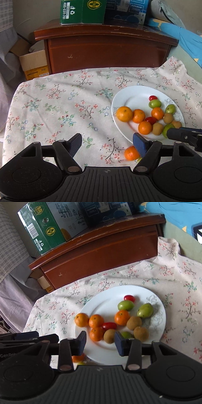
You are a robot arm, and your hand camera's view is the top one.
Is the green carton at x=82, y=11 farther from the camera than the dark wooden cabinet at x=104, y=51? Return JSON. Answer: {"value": false}
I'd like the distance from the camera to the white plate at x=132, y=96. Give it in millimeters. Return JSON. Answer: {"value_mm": 308}
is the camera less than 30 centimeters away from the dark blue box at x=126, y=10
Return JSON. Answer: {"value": false}
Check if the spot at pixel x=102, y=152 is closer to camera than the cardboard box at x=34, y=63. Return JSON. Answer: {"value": true}
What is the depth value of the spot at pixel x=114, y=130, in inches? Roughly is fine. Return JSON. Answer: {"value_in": 9}
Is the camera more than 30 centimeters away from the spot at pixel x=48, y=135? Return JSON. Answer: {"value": false}
